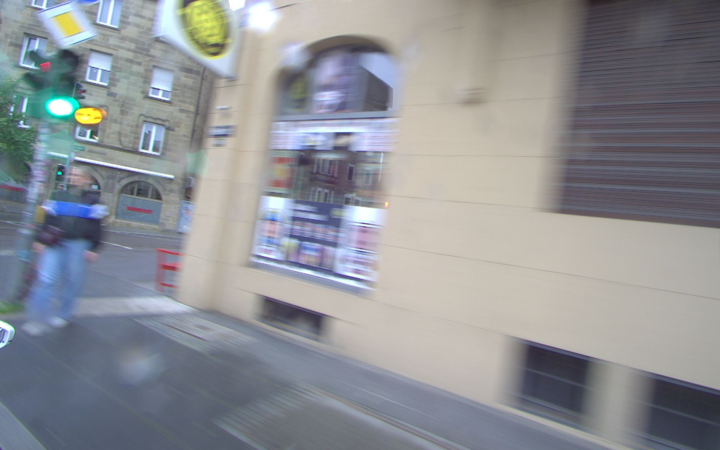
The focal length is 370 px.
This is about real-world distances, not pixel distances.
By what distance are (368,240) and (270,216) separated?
5.47 ft

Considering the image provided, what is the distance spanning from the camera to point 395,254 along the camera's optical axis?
408 centimetres

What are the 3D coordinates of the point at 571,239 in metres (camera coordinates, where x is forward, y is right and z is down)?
(3.23, 1.83, 0.04)

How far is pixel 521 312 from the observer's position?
3.36 metres

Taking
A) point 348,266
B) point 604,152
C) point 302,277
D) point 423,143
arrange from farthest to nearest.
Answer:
point 302,277 → point 348,266 → point 423,143 → point 604,152

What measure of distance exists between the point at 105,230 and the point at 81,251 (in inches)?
12.3

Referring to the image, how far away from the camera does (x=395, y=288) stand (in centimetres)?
400

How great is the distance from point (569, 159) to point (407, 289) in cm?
196

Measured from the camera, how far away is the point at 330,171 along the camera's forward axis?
9675 millimetres

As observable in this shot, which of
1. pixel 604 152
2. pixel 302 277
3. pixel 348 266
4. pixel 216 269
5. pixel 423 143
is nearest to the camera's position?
pixel 604 152

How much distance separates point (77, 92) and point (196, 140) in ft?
76.7

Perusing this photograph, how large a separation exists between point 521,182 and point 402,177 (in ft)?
4.01

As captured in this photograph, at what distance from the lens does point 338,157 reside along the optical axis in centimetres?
489

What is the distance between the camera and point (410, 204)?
4032 mm

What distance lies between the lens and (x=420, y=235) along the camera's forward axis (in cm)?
394

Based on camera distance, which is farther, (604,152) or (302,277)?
(302,277)

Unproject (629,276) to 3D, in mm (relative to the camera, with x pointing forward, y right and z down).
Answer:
(3000, 2169, 328)

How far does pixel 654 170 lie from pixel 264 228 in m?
4.47

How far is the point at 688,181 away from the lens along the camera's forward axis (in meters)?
2.91

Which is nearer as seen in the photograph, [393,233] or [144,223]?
[393,233]

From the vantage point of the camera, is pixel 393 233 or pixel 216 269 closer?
pixel 393 233

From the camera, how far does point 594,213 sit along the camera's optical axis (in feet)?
10.6

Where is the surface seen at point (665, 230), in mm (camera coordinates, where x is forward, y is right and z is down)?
(2916, 2397, -35)
